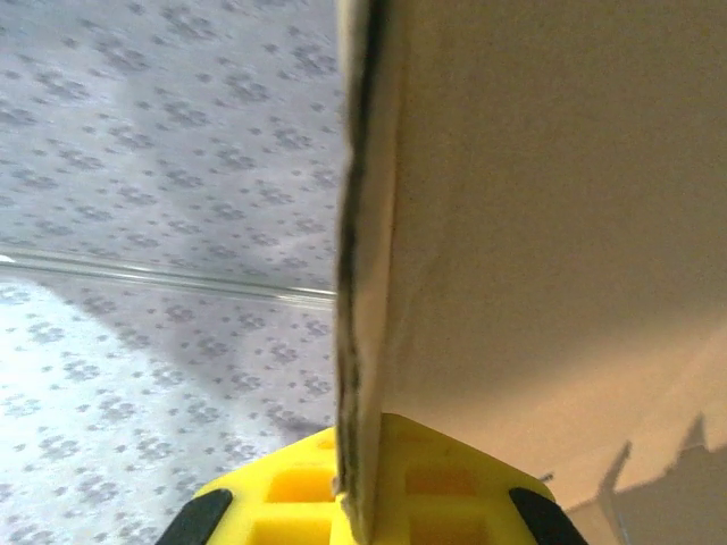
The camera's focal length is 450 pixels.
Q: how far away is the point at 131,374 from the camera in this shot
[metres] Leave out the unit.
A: 0.730
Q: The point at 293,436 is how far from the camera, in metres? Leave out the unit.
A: 0.765
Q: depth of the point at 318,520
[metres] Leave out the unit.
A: 0.061
